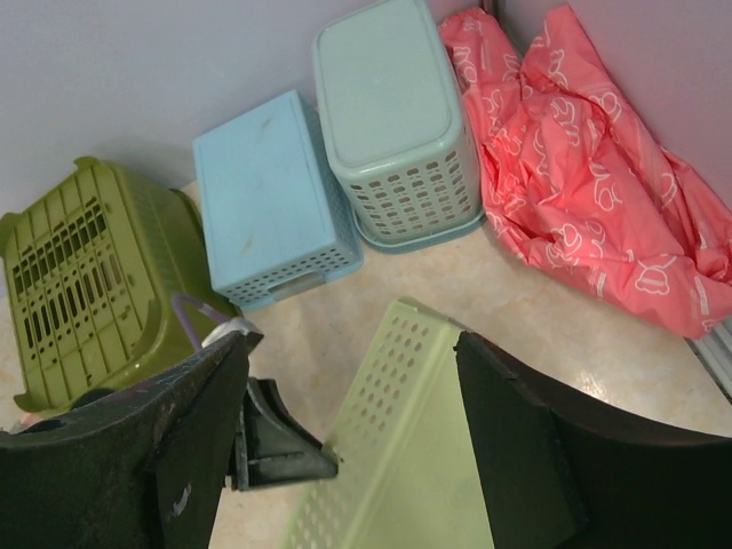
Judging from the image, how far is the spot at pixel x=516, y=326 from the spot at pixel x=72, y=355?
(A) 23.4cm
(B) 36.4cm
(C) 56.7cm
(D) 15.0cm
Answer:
(C)
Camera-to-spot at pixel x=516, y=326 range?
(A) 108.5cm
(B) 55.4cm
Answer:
(B)
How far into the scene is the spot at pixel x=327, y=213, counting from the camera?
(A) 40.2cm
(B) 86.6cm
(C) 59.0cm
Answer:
(C)
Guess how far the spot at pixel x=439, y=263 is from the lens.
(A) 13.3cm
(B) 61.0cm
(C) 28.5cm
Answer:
(B)
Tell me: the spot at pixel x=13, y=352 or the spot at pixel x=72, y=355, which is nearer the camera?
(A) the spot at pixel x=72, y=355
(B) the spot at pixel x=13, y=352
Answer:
(A)
